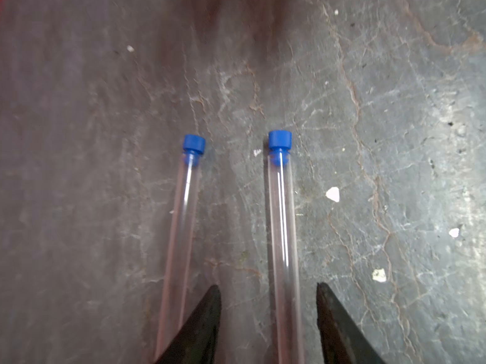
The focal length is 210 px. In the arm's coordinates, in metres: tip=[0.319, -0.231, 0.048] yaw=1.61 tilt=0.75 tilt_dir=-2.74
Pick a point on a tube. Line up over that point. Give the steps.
Tube: pixel (288, 314)
Where the gripper would land: (288, 276)
Offset right in the picture ≈ -0.001 m
Offset up in the picture ≈ -0.020 m
Picture right, in the arm's axes = (cos(yaw), sin(yaw)) = (cos(1.61), sin(1.61)) = (-0.039, 0.999)
Picture up, in the arm's axes = (-sin(yaw), cos(yaw)) = (-0.999, -0.039)
Move = offset right × picture right + offset up × picture up = -0.001 × (-0.039, 0.999) + (-0.020) × (-0.999, -0.039) = (0.020, 0.000) m
New position = tip + move = (0.319, -0.231) + (0.020, 0.000) = (0.339, -0.231) m
Length of the move = √(0.020² + 0.000²) = 0.02000 m
Lined up to begin with (within 0.02 m)? 0.02000 ≥ 0.02, so no
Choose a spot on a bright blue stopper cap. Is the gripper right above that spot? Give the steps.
Bright blue stopper cap: pixel (280, 136)
Where the gripper would land: (288, 276)
Offset right in the picture ≈ 0.000 m
Offset up in the picture ≈ 0.080 m
Picture right, in the arm's axes = (cos(yaw), sin(yaw)) = (cos(1.61), sin(1.61)) = (-0.039, 0.999)
Picture up, in the arm's axes = (-sin(yaw), cos(yaw)) = (-0.999, -0.039)
Move = offset right × picture right + offset up × picture up = 0.000 × (-0.039, 0.999) + 0.080 × (-0.999, -0.039) = (-0.080, -0.003) m
New position = tip + move = (0.319, -0.231) + (-0.080, -0.003) = (0.239, -0.234) m
Length of the move = √((-0.080)² + (-0.003)²) = 0.080 m
Lined up (within 0.02 m)? 0.080 ≥ 0.02, so no
